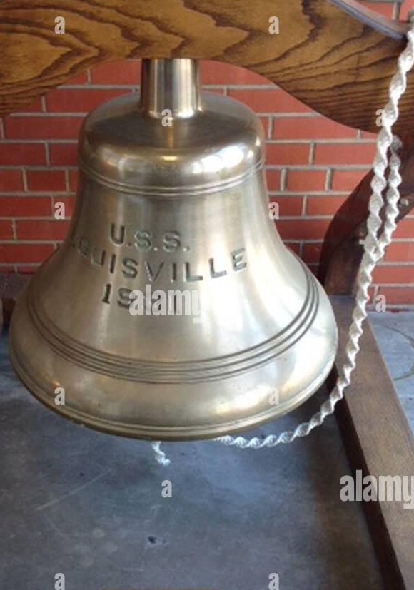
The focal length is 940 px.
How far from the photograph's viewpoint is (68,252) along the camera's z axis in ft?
4.67

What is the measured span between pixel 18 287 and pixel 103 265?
4.46 feet

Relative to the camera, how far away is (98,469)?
225 centimetres

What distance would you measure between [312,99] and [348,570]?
3.54 ft

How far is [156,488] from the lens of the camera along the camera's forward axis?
7.22 feet

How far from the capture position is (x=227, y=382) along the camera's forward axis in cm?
132

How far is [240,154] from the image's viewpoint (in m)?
1.29

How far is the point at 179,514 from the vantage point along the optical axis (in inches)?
83.8

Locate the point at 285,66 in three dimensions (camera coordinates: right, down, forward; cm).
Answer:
(11, -32, 135)

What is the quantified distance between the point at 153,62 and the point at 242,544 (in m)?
1.17

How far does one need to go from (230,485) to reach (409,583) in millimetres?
525

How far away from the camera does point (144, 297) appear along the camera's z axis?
4.33ft

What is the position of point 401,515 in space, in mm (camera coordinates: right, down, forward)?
(418, 475, 2017)

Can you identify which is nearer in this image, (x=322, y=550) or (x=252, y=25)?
(x=252, y=25)

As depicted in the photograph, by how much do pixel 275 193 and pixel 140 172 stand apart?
4.86 ft

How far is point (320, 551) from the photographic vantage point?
2057 millimetres

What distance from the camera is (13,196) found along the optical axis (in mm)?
2682

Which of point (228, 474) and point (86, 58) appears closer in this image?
point (86, 58)

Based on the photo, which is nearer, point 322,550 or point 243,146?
point 243,146

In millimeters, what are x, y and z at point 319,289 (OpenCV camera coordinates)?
(186, -9, 1564)

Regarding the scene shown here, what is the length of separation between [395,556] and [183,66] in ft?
3.71
